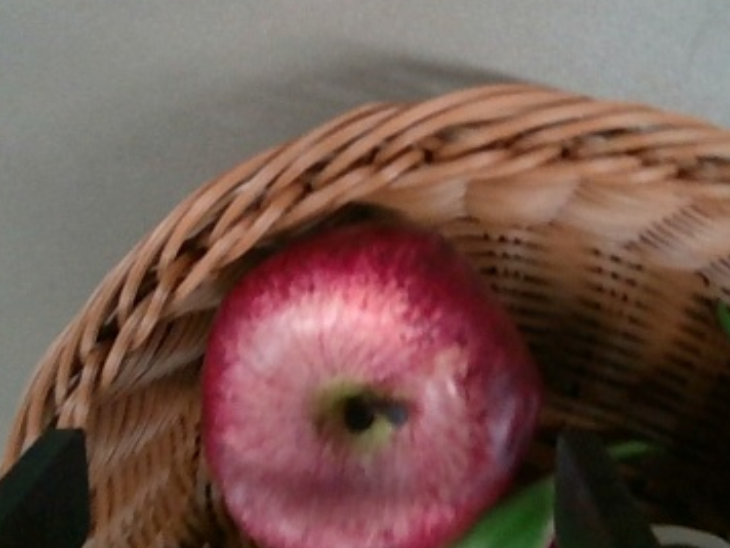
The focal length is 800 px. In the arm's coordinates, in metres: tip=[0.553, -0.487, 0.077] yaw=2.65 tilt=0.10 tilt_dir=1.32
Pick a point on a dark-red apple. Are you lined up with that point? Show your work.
Dark-red apple: at (366, 397)
Where the gripper would land: (321, 477)
Offset right in the image ≈ 0.010 m
Offset up in the image ≈ 0.021 m
Image right, in the arm's axes = (cos(yaw), sin(yaw)) = (cos(2.65), sin(2.65)) = (-0.882, 0.472)
Image up, in the arm's axes = (-sin(yaw), cos(yaw)) = (-0.472, -0.882)
Move = offset right × image right + offset up × image up = 0.010 × (-0.882, 0.472) + 0.021 × (-0.472, -0.882) = (-0.019, -0.014) m
Target = tip + move = (0.553, -0.487) + (-0.019, -0.014) = (0.534, -0.501) m
Distance to move = √((-0.019)² + (-0.014)²) = 0.024 m
Lined up (within 0.02 m)? 0.024 ≥ 0.02, so no
